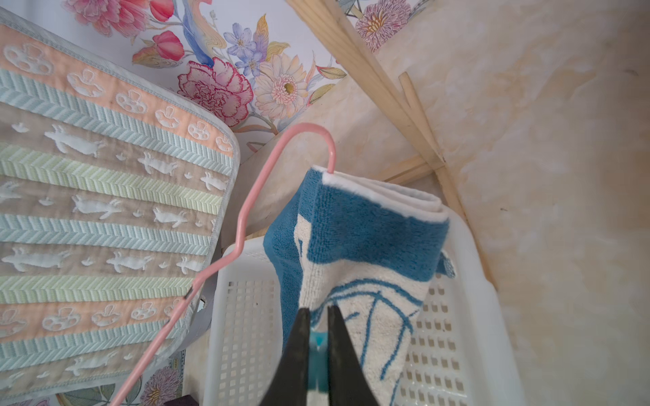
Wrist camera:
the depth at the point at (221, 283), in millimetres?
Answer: 351
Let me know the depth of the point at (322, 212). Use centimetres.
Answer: 12.3
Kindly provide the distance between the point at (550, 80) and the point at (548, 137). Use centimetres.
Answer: 5.8
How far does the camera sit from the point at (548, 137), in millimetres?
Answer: 220
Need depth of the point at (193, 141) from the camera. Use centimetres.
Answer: 32.4
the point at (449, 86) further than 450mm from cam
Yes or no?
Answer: No.
